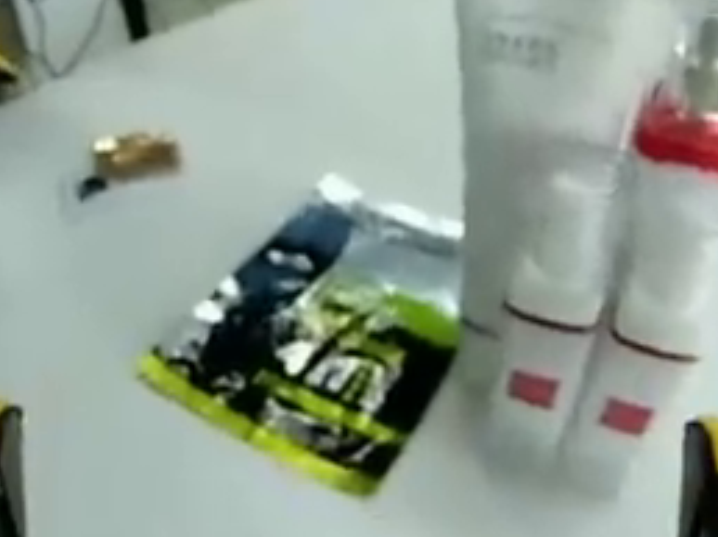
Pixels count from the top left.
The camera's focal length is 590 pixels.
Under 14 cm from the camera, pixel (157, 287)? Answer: no
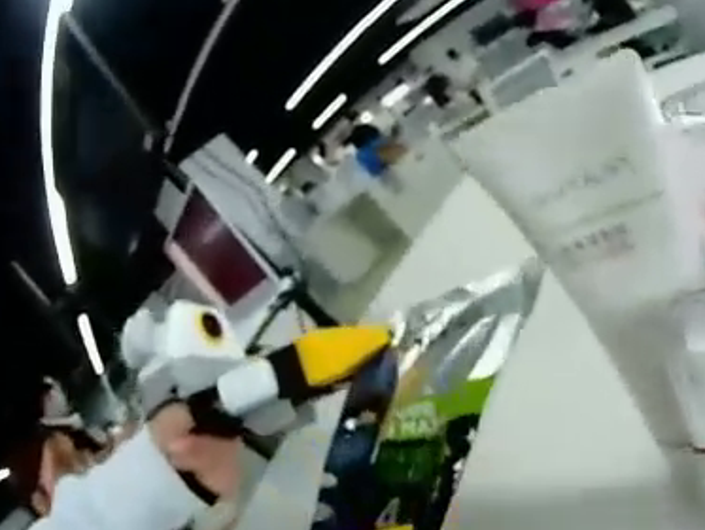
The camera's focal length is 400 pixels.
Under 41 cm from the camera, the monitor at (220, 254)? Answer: no
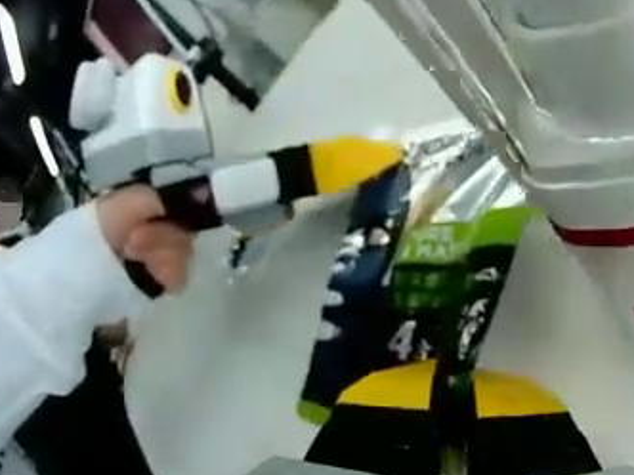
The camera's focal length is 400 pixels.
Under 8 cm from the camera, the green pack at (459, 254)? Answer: no
